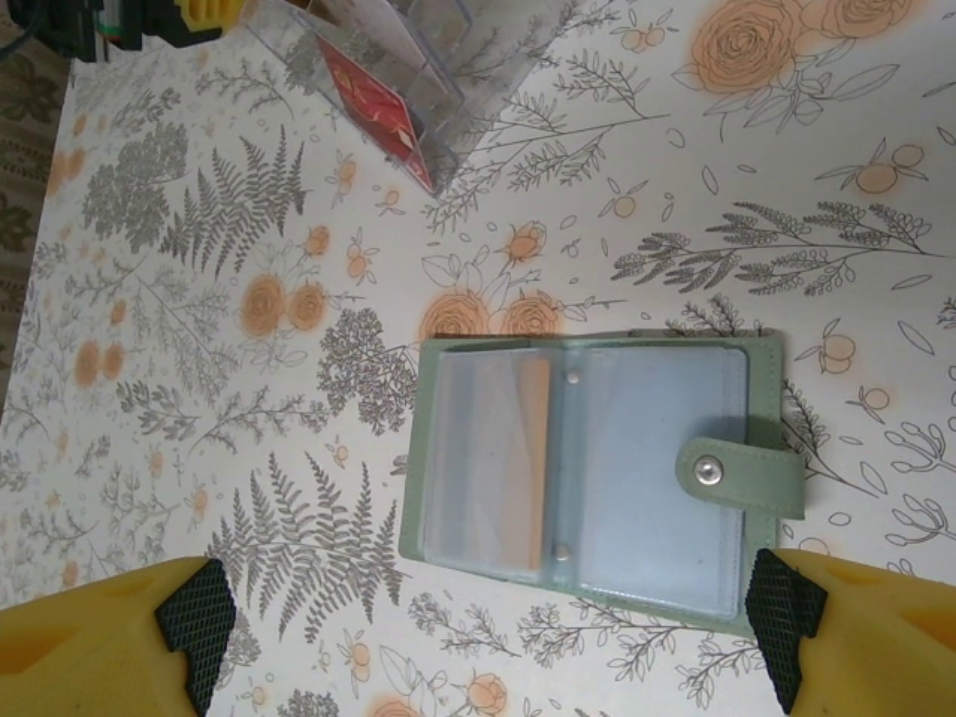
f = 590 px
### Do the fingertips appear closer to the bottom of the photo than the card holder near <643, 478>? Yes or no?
Yes.

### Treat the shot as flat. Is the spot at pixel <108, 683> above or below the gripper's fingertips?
In the shot, the spot at pixel <108, 683> is below the gripper's fingertips.

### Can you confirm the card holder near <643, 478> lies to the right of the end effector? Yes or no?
yes

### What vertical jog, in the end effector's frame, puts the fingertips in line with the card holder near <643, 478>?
Go 6.1 centimetres down.

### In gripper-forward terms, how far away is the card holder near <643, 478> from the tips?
10.8 centimetres more.

